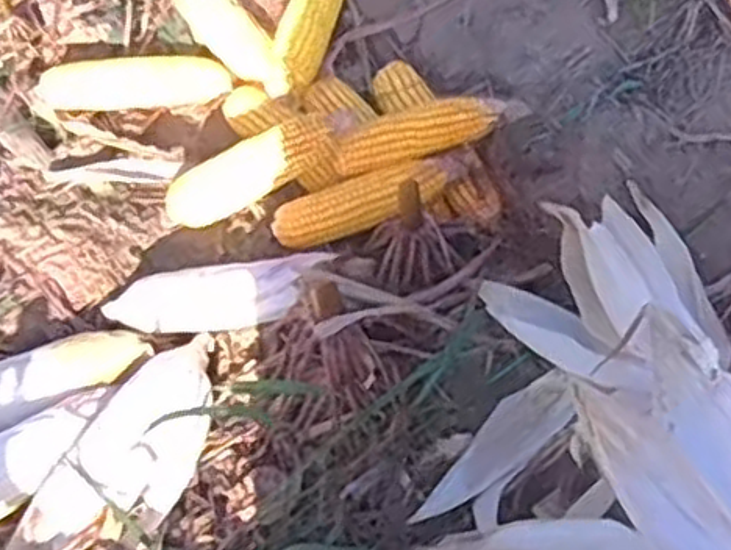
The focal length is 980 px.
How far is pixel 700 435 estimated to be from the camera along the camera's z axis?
67.2cm

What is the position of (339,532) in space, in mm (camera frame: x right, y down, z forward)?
(-20, 203, 785)

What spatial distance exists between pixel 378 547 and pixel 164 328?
0.29m

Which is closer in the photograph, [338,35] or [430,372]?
[430,372]

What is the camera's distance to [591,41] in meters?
1.00

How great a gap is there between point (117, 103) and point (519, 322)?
0.53 m

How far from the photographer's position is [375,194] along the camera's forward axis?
94.1cm

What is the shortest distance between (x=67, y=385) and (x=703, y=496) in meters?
0.56

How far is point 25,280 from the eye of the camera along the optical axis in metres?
0.97

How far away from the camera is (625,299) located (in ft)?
2.58

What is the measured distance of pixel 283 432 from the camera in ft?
2.76

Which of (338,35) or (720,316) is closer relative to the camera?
(720,316)

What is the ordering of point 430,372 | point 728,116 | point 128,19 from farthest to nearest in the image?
point 128,19, point 728,116, point 430,372

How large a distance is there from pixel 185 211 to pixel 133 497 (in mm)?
292

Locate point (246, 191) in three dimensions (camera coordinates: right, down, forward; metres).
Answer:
(-0.116, -0.082, 0.966)

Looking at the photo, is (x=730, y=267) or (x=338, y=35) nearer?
(x=730, y=267)

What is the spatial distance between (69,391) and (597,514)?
1.546 ft

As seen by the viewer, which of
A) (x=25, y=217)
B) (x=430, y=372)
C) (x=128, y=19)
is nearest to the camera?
(x=430, y=372)

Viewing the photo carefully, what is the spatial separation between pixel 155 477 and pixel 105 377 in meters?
0.11

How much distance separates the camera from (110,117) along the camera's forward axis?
3.629ft

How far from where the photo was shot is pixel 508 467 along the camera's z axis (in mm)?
781

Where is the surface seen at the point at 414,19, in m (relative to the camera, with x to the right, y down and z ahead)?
(0.054, -0.276, 1.053)

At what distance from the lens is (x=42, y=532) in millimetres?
805
